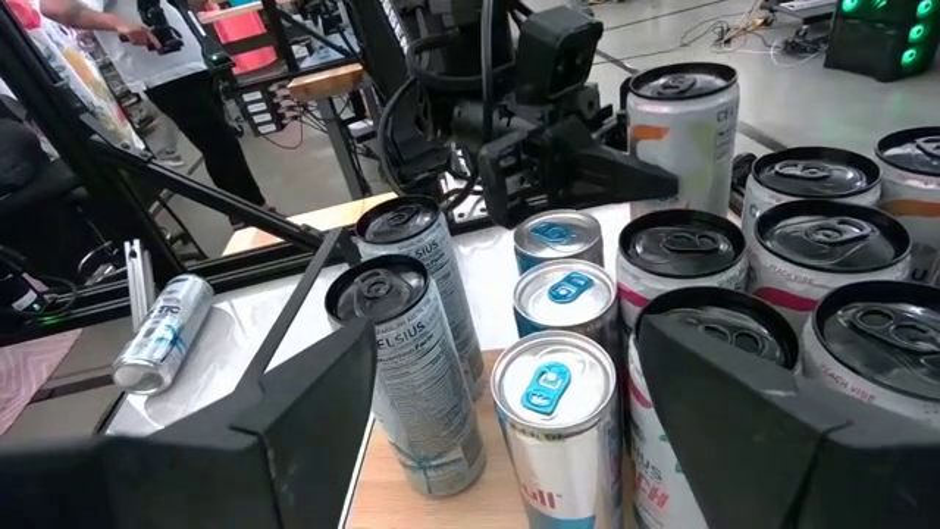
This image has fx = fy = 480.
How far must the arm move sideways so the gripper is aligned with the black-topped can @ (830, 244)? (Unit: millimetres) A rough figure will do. Right: 142 millimetres.
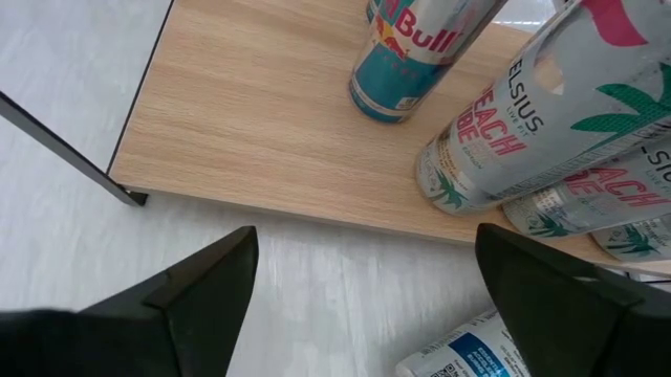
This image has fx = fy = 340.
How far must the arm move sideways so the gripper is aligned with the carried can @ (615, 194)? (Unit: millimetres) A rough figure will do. Right: 123 millimetres.
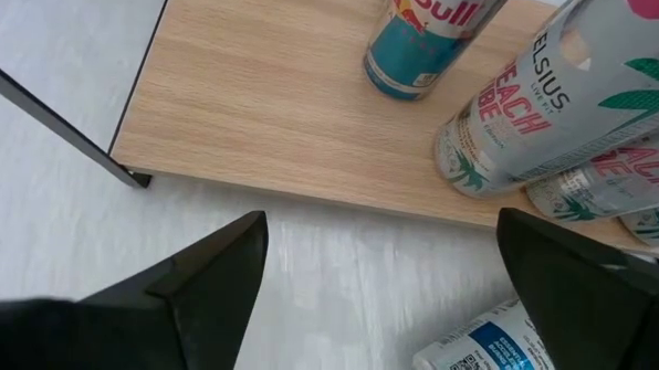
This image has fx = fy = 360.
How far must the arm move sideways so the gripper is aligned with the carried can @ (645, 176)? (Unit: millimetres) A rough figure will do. Right: 123 millimetres.
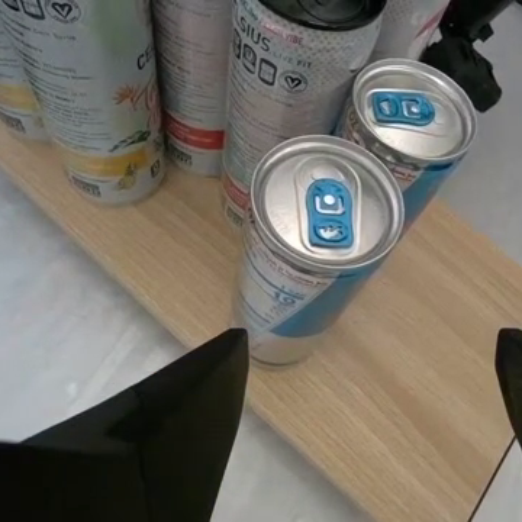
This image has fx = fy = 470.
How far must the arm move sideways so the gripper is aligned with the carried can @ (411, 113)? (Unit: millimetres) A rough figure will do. Right: 22 millimetres.
